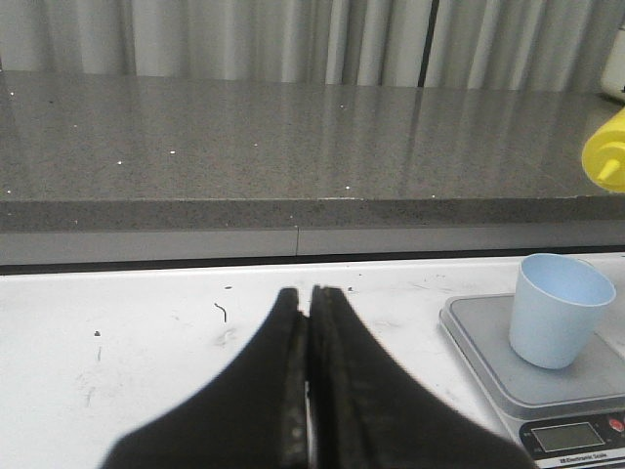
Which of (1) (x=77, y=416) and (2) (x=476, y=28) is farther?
(2) (x=476, y=28)

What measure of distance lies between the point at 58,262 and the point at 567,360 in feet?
1.804

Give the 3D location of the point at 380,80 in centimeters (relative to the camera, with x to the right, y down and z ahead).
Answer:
(17.1, -33.7, 122.5)

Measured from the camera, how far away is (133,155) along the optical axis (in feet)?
2.186

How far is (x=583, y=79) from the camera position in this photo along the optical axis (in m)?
1.292

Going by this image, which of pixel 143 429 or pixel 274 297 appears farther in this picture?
pixel 274 297

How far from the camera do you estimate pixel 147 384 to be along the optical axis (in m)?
0.431

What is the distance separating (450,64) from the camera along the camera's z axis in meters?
1.221

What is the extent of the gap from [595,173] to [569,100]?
881 mm

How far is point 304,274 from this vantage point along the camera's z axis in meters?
0.603

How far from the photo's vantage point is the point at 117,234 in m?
0.566

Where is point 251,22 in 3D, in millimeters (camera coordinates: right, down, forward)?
(-143, -440, 1116)

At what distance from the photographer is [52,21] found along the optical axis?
105.5 centimetres

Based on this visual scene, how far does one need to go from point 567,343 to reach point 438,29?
93.8 cm

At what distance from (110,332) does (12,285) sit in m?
0.149

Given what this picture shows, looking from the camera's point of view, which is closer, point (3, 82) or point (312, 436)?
point (312, 436)

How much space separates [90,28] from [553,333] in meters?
1.057

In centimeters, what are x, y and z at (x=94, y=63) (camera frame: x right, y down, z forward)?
(-48.9, -33.2, 107.8)

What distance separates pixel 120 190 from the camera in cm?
56.6

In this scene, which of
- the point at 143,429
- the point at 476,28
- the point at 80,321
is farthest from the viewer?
the point at 476,28

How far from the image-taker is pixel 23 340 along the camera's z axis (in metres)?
0.467

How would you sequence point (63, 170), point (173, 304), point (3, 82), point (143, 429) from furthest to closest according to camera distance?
point (3, 82) → point (63, 170) → point (173, 304) → point (143, 429)

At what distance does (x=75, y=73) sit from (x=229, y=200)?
75.4cm
